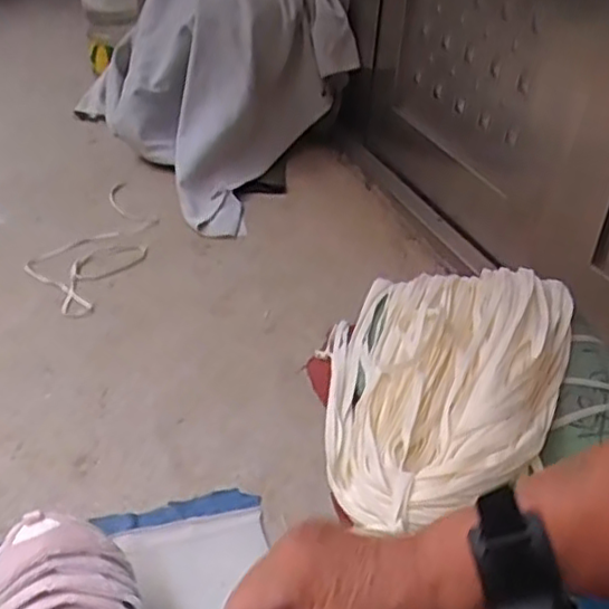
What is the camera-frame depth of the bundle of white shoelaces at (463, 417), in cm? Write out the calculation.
Opposite edges: (419, 275), (419, 527)
Actual size across the line of sight ≈ 22.9 cm
Apparent size = 527 − 275 = 252 px
Focal length ≈ 720 px
Depth = focal length × actual size / apparent size = 720 × 22.9 / 252 = 65.4 cm
